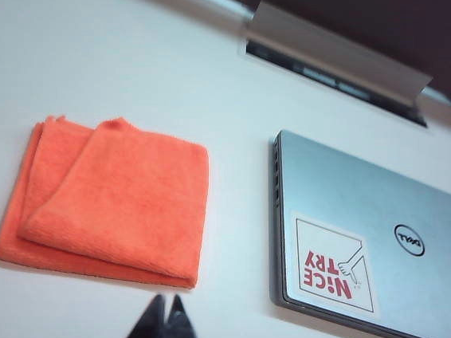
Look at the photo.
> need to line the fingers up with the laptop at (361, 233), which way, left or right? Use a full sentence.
Aligning the TCP with the laptop at (361, 233) requires a shift to the right.
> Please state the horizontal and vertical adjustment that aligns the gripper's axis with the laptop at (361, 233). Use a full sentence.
The gripper should go 7.0 in to the right and 6.9 in down.
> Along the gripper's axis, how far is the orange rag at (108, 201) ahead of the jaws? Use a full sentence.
The remaining forward travel before the fingers are even with the orange rag at (108, 201) is 7.6 in.
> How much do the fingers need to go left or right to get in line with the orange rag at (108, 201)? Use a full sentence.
The lateral move that lines the hand up with the orange rag at (108, 201) is 2.9 in to the left.
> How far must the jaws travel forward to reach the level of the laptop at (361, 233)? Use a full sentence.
Along where the gripper points, the separation between its tips and the laptop at (361, 233) is 9.6 in.
